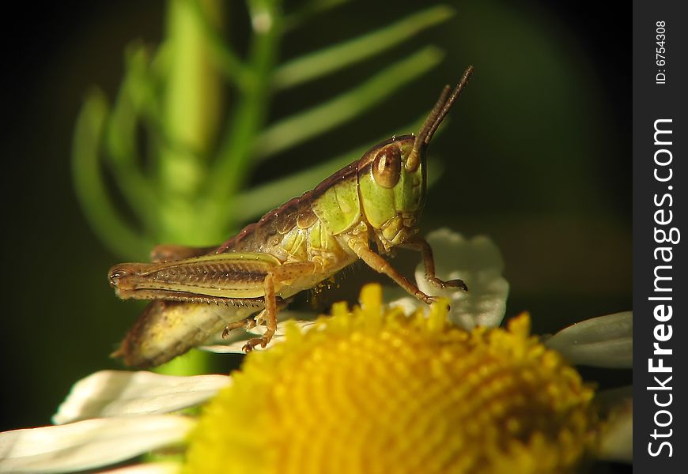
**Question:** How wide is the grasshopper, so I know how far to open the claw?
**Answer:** Approx. 0.1 inches

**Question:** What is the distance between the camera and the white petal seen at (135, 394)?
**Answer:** Approx. 1.3 inches

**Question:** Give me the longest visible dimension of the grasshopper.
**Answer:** Approx. 0.6 inches

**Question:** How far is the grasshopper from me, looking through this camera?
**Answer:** Approx. 1.5 inches

